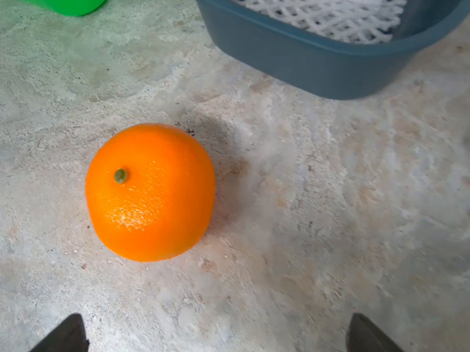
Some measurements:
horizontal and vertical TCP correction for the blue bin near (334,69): right by 6.4 cm and up by 6.0 cm
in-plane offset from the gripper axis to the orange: left by 3.3 cm and up by 1.3 cm
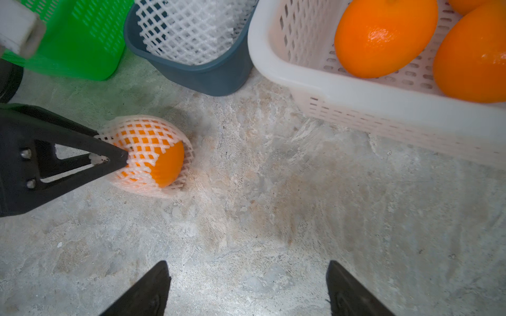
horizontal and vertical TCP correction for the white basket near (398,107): right by 7.9 cm and up by 7.3 cm
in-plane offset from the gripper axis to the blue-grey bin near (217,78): left by 3.3 cm and up by 8.2 cm
